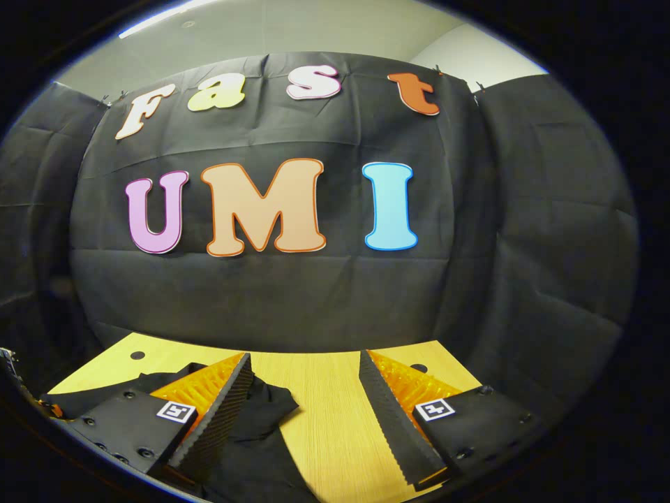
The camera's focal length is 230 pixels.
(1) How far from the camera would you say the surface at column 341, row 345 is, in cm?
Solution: 70.4 cm
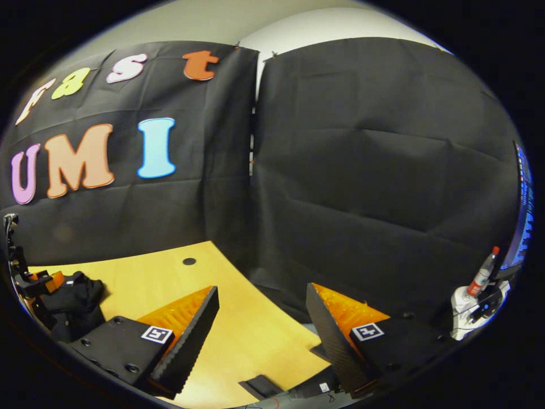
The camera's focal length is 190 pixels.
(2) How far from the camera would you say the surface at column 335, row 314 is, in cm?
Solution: 8.8 cm
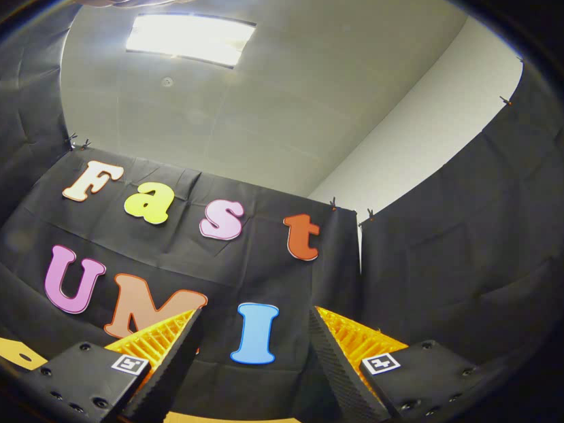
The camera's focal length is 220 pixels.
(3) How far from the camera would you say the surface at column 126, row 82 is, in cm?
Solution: 173.0 cm
